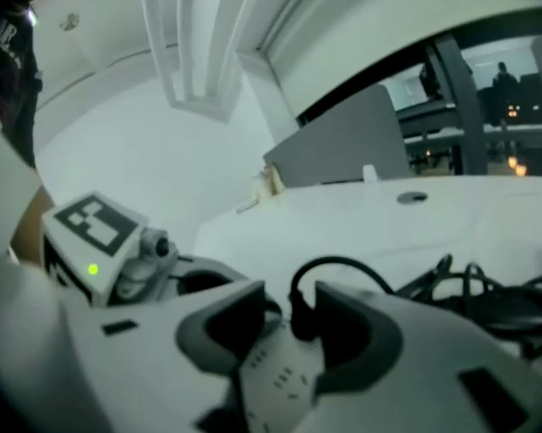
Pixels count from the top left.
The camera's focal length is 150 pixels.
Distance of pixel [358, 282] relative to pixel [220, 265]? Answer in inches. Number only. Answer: 6.2
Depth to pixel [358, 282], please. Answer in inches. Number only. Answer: 5.9
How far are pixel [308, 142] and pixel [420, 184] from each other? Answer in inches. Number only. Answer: 16.4
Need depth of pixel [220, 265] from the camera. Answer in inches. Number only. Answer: 6.5
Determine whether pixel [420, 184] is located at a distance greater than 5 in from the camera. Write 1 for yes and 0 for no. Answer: 1
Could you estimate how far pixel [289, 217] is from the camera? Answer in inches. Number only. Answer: 17.9
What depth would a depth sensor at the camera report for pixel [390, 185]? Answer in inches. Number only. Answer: 12.7
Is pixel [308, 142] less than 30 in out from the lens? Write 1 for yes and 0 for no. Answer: 1
